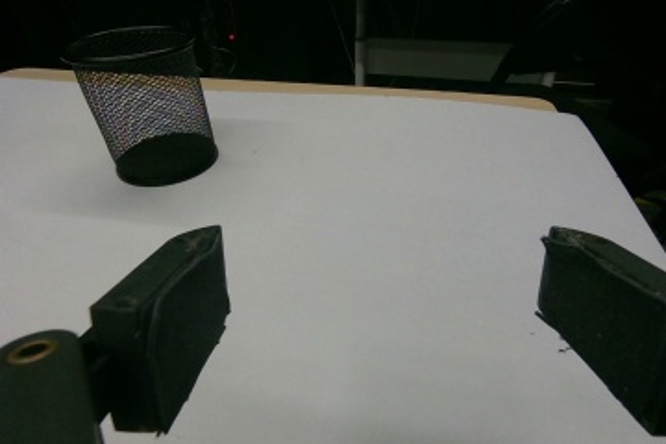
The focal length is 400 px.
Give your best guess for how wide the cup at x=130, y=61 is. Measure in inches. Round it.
3 in.
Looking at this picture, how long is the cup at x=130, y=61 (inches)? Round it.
5 in.
